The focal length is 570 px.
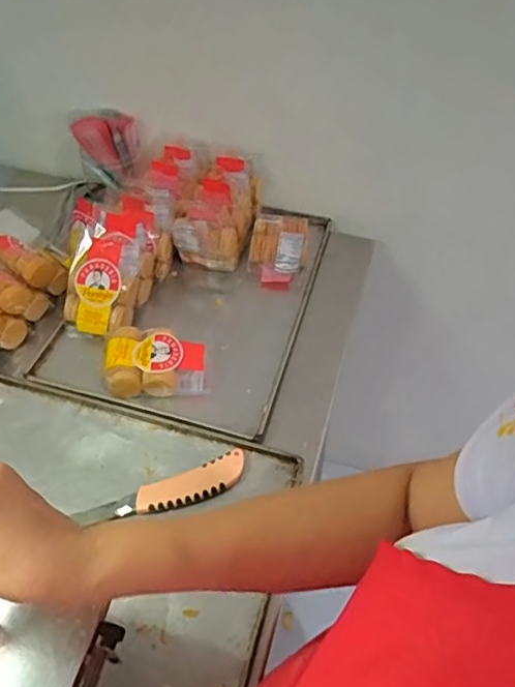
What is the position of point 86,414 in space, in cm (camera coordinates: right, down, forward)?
(-20.9, 8.6, 70.6)

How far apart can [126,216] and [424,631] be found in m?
0.669

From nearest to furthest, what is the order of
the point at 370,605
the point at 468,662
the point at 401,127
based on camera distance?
the point at 468,662
the point at 370,605
the point at 401,127

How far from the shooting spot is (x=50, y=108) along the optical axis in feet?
3.184

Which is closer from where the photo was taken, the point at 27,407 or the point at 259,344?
the point at 27,407

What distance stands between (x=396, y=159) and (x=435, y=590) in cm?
63.6

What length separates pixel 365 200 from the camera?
87.9 centimetres

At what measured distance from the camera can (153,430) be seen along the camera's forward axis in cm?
69.1

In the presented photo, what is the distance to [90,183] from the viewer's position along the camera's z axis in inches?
37.61

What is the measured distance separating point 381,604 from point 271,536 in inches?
4.02

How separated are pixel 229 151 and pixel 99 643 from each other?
0.695 m

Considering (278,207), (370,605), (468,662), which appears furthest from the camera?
(278,207)

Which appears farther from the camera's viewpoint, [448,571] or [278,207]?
[278,207]

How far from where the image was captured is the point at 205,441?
68.1cm

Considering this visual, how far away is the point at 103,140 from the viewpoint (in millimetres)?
840

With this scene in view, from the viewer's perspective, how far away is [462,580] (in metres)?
0.250

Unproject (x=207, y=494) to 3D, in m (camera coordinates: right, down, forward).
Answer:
(-0.055, 0.164, 0.641)

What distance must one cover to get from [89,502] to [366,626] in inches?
17.73

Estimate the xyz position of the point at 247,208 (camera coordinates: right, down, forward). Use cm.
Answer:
(-1.5, -20.5, 86.2)

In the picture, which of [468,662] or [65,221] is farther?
[65,221]

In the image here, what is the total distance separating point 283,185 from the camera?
0.918m

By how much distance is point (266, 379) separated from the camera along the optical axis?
74.3cm

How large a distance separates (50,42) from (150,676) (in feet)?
2.864
